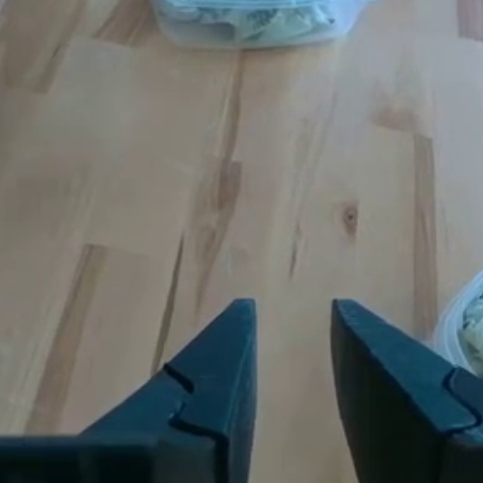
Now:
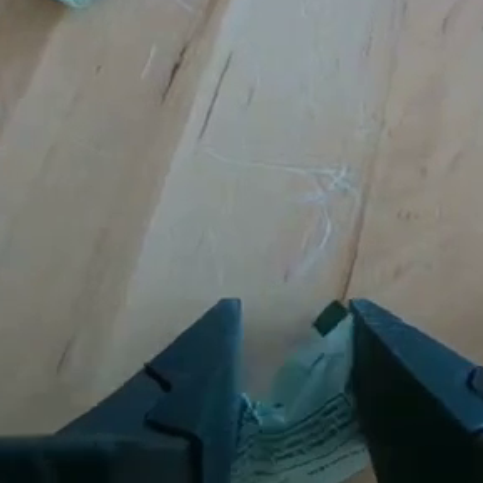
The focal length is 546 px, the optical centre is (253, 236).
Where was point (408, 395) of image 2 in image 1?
on the gripper
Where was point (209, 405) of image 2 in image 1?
on the gripper
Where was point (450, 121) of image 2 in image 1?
out of view
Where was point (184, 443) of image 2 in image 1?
on the gripper
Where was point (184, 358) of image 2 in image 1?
on the gripper
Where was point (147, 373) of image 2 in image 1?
on the gripper
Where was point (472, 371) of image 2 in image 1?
on the gripper
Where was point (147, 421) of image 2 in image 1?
on the gripper
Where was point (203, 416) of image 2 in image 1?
on the gripper
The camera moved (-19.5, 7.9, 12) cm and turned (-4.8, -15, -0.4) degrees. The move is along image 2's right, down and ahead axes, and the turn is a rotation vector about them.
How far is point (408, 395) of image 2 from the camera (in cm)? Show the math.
Match in image 1: it moves with the camera, so can't triangulate
Depth ~ 7.8 cm
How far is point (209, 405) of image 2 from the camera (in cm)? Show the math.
Match in image 1: it moves with the camera, so can't triangulate
Depth ~ 6.6 cm
